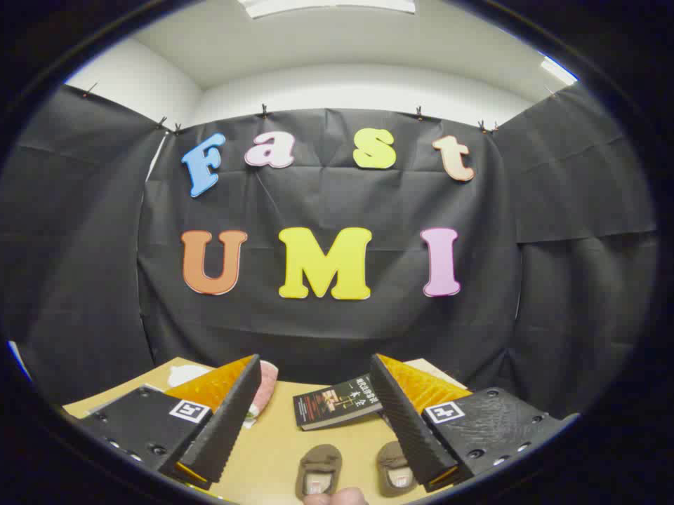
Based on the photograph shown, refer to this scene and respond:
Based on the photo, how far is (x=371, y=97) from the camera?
0.967 meters

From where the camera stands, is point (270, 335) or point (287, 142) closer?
point (270, 335)

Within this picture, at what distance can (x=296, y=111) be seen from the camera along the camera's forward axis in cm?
93.6

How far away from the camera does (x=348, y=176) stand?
890 mm

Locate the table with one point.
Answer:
[274, 448]

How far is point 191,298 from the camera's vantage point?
2.718ft

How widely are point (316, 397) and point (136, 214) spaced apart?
1.242 m

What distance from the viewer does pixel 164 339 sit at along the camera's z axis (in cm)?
78.4

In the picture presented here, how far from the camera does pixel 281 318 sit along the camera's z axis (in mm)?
820

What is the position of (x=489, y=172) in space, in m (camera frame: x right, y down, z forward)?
(0.755, -0.455, 0.856)

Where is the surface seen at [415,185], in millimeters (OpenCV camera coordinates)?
(334, -325, 882)

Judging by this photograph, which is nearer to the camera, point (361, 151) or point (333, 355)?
point (333, 355)

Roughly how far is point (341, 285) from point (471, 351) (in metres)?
0.691

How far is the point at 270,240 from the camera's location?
2.862ft

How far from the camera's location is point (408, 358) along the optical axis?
79.1cm

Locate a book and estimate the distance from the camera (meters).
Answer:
(335, 402), 0.487 meters

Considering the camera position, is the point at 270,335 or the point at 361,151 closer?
the point at 270,335

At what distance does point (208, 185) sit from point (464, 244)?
1189 mm

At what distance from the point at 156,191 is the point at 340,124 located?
1.017 meters
